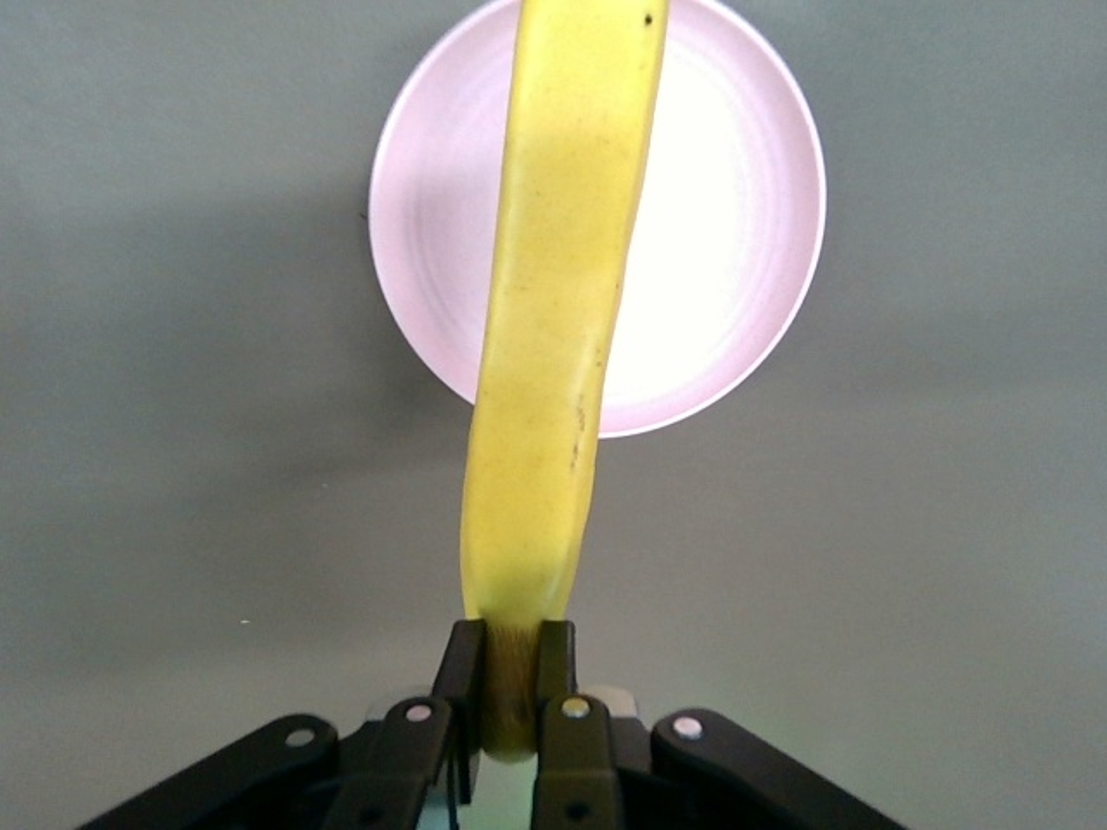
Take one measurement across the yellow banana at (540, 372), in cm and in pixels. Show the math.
Physical size ≈ 2.7 cm
Edge pixels: (481, 365), (603, 381)
Size in the image = √((603 - 481)² + (381 - 365)²) = 123 px
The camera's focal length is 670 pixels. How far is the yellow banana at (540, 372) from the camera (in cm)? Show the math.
Distance from the camera = focal length · physical size / size in the image = 670 · 2.7 / 123 = 14.7 cm
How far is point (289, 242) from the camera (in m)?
0.314
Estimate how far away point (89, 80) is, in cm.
28.2
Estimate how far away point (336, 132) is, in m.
0.293
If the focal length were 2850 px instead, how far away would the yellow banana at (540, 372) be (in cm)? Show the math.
Distance from the camera = focal length · physical size / size in the image = 2850 · 2.7 / 123 = 62.6 cm
